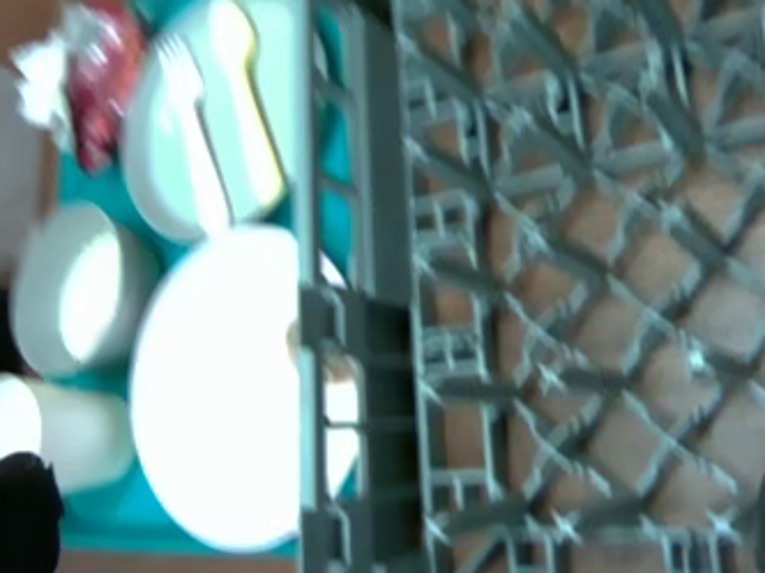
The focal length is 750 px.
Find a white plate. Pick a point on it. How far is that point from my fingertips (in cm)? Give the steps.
Where the fingertips would meet: at (404, 496), depth ≈ 9.5 cm
White plate: at (215, 378), depth ≈ 48.1 cm
Ahead = object depth − fingertip depth = 48.1 − 9.5 = 38.6 cm
Right of the fingertips ≈ -12.2 cm
Down from the fingertips ≈ 6.6 cm
Straight-line distance = √(ahead² + right² + down²) = √(38.6² + (-12.2)² + 6.6²) = 41.0 cm
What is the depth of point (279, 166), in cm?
49.0
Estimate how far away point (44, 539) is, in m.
0.092
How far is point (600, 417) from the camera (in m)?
0.345
